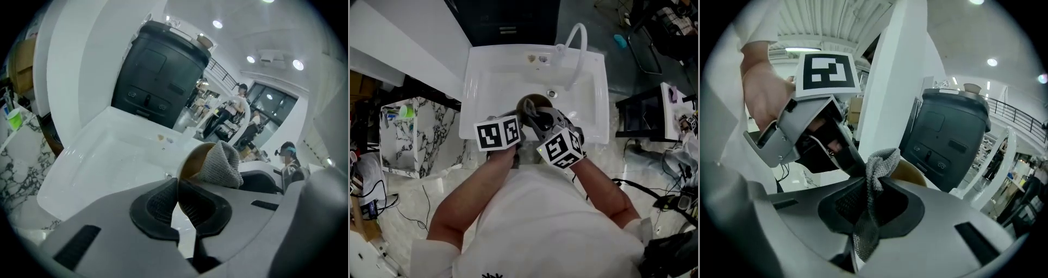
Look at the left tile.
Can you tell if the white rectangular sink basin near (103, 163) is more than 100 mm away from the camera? yes
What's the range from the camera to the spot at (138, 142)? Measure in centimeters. 38 cm
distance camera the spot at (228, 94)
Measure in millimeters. 4762 mm
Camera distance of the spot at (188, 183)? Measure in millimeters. 94 mm
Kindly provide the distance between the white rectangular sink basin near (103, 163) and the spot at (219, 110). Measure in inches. 83 in
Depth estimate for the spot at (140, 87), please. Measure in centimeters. 47 cm
